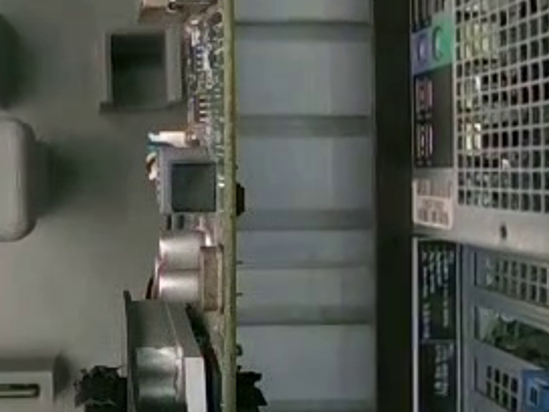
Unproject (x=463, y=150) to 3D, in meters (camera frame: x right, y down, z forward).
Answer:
(0.063, -0.019, 0.286)

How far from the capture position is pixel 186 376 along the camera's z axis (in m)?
0.124

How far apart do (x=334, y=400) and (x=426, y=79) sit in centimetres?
13.7

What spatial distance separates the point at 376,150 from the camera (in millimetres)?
329

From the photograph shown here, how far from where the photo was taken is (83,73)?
0.315m

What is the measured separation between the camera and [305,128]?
1.114ft

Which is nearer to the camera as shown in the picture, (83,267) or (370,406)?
(83,267)

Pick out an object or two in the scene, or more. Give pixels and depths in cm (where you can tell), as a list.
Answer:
- computer case (533,35): 24.2 cm
- grey tray (27,318): 31.7 cm
- gpu (214,154)

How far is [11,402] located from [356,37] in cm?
20.3

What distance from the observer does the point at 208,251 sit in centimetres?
13.9

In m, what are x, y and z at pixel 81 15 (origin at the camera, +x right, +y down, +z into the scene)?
(-0.078, -0.078, 0.314)

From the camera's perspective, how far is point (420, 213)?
32.4 cm

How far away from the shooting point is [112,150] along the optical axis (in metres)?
0.320

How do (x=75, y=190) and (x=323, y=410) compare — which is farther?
(x=323, y=410)

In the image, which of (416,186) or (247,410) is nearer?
(247,410)

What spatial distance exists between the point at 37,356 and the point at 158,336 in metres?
0.204

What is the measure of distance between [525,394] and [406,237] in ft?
0.360

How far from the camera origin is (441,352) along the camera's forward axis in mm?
336
